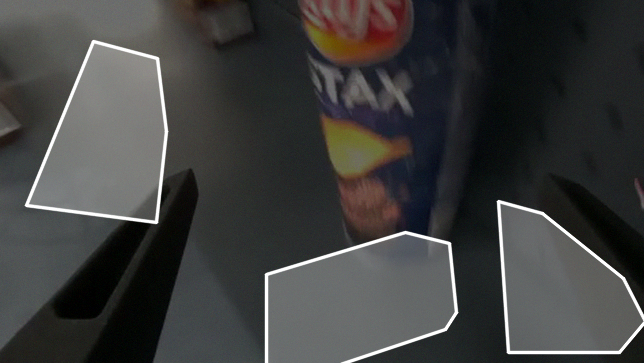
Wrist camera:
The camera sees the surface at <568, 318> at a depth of 25.6 centimetres.
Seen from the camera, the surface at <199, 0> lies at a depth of 43.6 centimetres.
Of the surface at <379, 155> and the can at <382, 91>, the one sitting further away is the surface at <379, 155>.
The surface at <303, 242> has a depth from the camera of 31.1 centimetres.
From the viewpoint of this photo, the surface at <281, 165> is 35.8 centimetres away.
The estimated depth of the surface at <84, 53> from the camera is 49.3 centimetres.
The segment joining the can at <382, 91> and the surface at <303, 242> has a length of 15.1 centimetres.
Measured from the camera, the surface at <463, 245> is 29.2 centimetres away.
